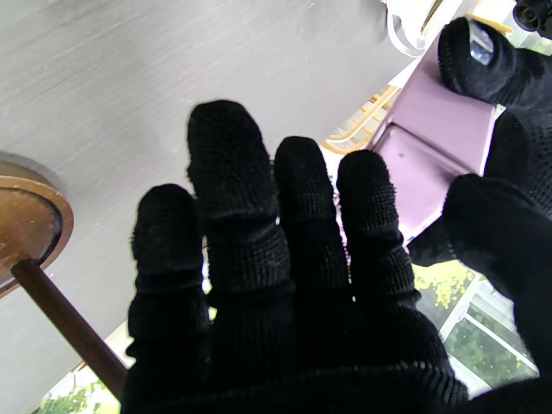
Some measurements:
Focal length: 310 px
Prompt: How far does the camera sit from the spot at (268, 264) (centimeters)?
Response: 8 cm

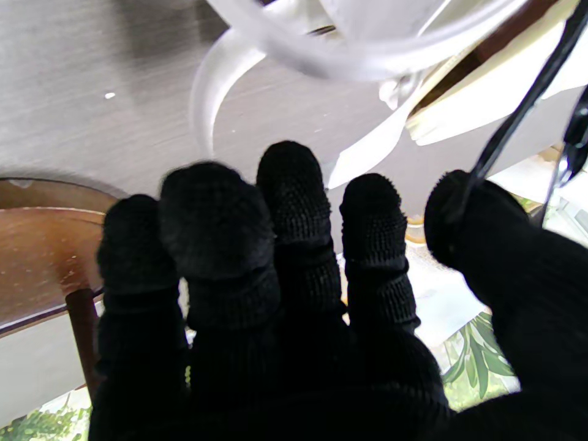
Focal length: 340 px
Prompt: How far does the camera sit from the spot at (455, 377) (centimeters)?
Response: 61 cm

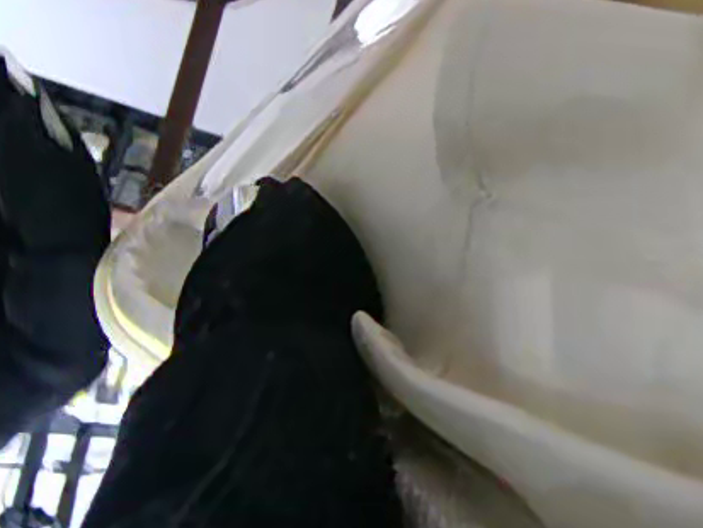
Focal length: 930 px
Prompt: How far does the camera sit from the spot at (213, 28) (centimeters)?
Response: 51 cm

